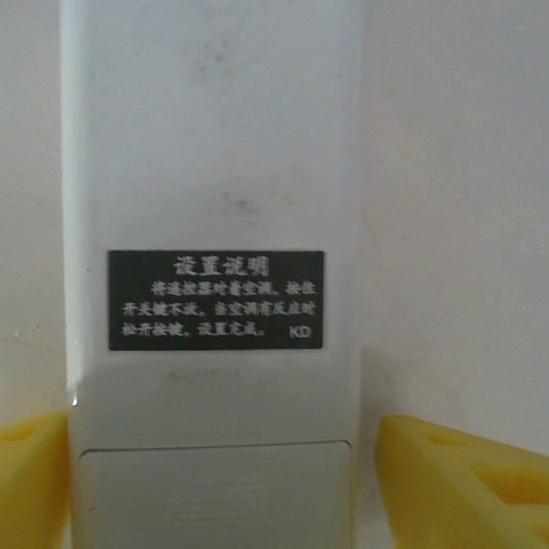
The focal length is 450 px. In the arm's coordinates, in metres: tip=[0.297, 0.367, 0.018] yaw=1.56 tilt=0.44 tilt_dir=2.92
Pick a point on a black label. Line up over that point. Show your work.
Black label: pixel (174, 300)
Spot straight below the gripper: (228, 435)
Gap right in the image ≈ -0.011 m
Gap up in the image ≈ 0.030 m
Image right, in the arm's axes = (cos(yaw), sin(yaw)) = (cos(1.56), sin(1.56)) = (0.011, 1.000)
Image up, in the arm's axes = (-sin(yaw), cos(yaw)) = (-1.000, 0.011)
Move = gap right · image right + gap up · image up = -0.011 · (0.011, 1.000) + 0.030 · (-1.000, 0.011) = (-0.030, -0.011) m
Target = tip + move = (0.297, 0.367) + (-0.030, -0.011) = (0.267, 0.356) m
Length of the move = √((-0.030)² + (-0.011)²) = 0.032 m
Lined up before the move (within 0.02 m)? 0.032 ≥ 0.02, so no
